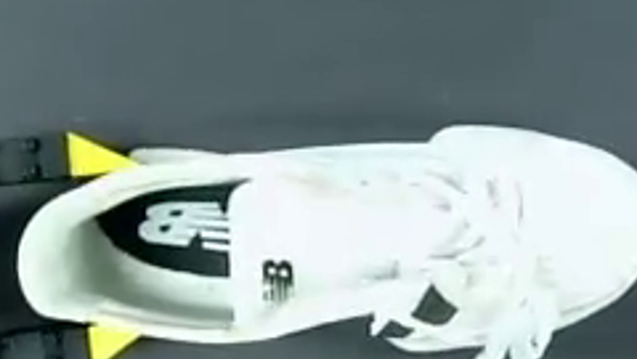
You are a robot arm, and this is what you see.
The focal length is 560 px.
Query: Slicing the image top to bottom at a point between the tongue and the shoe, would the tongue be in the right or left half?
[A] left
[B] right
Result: A
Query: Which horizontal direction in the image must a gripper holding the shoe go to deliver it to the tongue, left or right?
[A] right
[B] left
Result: B
